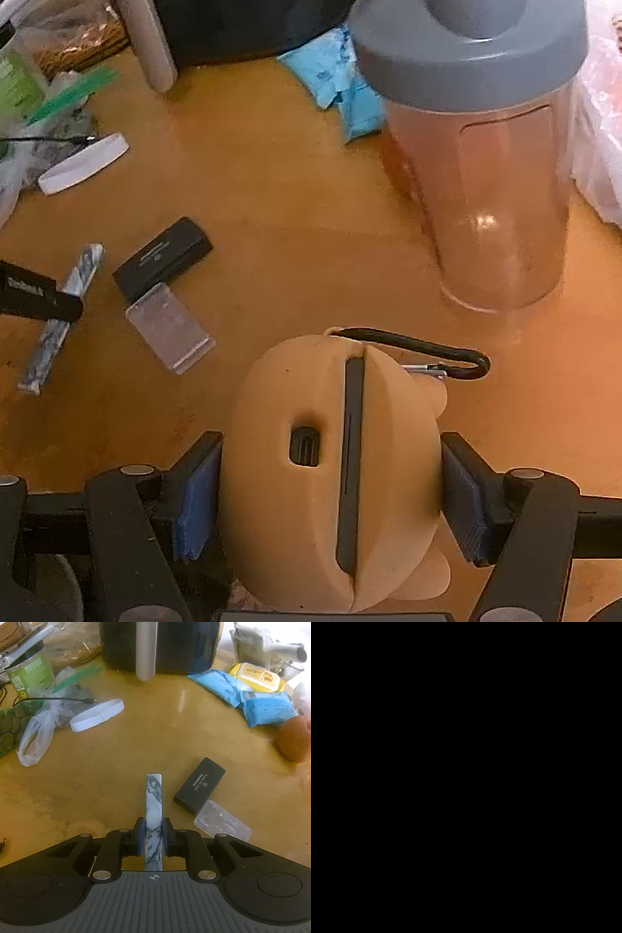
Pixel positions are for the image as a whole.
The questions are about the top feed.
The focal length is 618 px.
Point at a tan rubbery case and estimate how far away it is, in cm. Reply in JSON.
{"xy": [292, 468], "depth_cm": 10.8}
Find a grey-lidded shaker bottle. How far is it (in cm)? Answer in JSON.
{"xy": [477, 139], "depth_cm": 21.8}
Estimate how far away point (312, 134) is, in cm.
46.7
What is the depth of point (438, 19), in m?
0.187
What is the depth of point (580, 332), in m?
0.307
